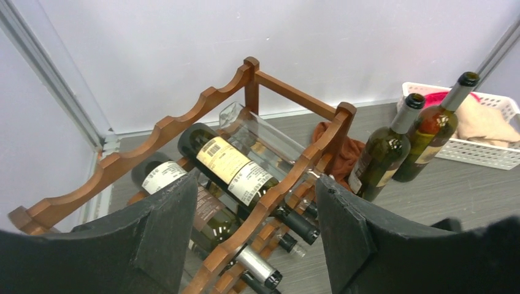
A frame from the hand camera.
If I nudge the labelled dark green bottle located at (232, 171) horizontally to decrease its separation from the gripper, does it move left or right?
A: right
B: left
A: right
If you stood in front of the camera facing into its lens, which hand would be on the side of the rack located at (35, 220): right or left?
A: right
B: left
A: right
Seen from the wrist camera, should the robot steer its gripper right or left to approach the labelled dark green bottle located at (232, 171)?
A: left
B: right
A: left
